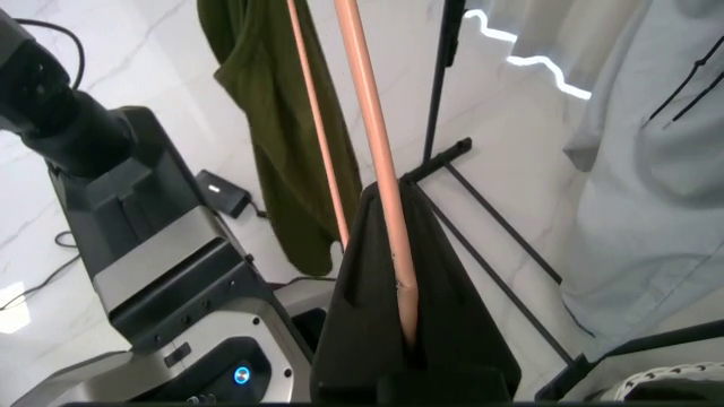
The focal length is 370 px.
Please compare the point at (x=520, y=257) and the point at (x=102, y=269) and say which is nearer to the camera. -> the point at (x=102, y=269)
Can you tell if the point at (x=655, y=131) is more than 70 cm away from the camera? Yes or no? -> no
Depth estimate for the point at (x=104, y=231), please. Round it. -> 42 cm
